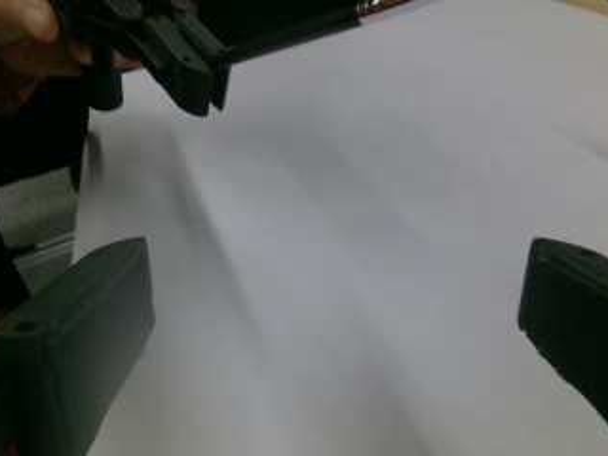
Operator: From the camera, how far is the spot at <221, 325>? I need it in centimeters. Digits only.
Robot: 19.8
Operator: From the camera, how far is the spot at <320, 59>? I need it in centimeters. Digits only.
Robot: 41.6
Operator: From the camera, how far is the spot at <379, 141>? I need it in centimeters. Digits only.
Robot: 29.5
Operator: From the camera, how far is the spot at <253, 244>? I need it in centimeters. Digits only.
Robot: 23.5
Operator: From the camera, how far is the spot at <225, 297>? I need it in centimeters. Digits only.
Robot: 21.0
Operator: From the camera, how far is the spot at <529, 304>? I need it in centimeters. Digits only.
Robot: 9.0
